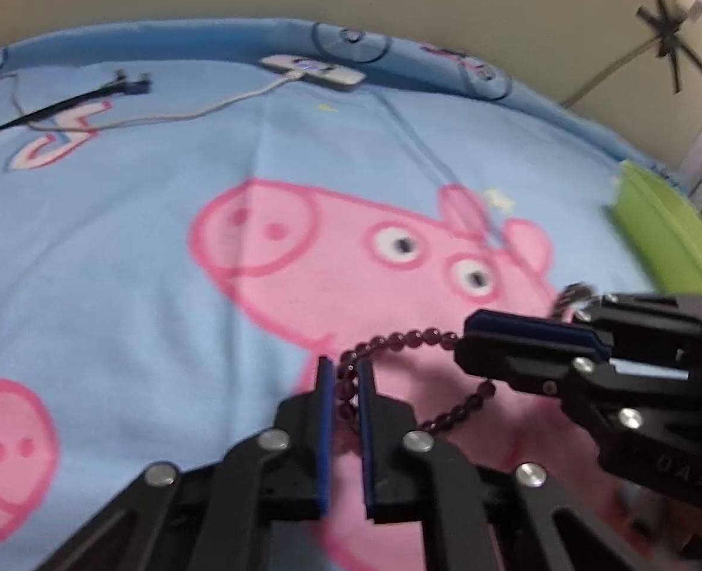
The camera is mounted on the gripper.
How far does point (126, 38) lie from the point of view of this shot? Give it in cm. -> Roughly 25.6 centimeters
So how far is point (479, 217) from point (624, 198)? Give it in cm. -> Roughly 20.4 centimeters
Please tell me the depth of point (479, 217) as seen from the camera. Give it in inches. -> Roughly 8.8 inches
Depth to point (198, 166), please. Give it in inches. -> Roughly 7.5 inches
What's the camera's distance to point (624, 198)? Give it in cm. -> Roughly 28.2 centimeters
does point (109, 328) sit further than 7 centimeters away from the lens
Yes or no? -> Yes
